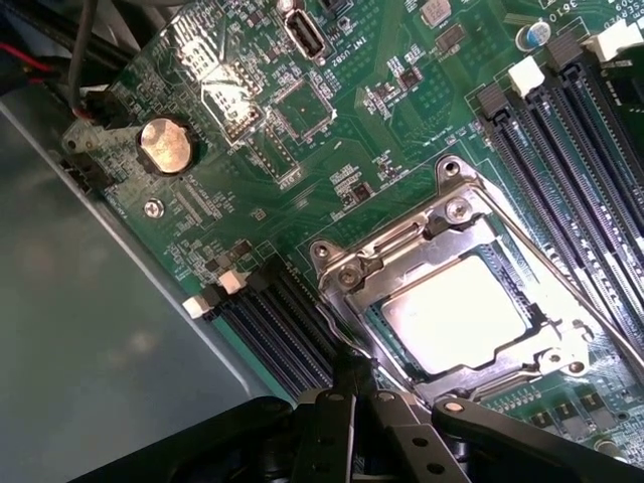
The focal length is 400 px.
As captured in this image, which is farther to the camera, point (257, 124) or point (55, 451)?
point (55, 451)

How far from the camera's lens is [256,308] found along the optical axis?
0.545 ft

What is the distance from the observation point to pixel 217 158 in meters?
0.15

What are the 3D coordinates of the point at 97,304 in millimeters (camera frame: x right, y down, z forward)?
(-100, 26, 174)

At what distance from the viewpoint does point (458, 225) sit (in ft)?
0.45

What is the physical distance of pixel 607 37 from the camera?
0.10 m

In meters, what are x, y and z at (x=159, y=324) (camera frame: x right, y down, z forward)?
(-0.071, 0.034, 0.173)

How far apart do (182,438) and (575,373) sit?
0.490 feet

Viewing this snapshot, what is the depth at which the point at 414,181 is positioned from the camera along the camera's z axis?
0.461ft

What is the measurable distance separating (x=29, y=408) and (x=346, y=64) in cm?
23.2

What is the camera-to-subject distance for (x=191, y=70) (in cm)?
14.0

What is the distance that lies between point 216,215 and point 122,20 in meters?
0.09

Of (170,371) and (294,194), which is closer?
(294,194)

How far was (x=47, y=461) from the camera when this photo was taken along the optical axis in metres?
0.22

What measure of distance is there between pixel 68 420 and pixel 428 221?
0.21 metres

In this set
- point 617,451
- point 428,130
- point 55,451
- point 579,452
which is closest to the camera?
point 579,452

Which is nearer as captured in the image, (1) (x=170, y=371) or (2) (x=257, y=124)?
(2) (x=257, y=124)

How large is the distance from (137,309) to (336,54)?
5.17 inches

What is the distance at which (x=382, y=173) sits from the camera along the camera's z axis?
14.1 cm

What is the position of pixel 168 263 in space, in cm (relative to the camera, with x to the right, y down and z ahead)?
(-6.6, 0.7, 17.1)

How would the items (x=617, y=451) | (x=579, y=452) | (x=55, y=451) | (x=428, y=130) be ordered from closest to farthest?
(x=579, y=452)
(x=428, y=130)
(x=617, y=451)
(x=55, y=451)

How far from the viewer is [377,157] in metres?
0.14

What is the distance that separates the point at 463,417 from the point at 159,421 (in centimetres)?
15.9
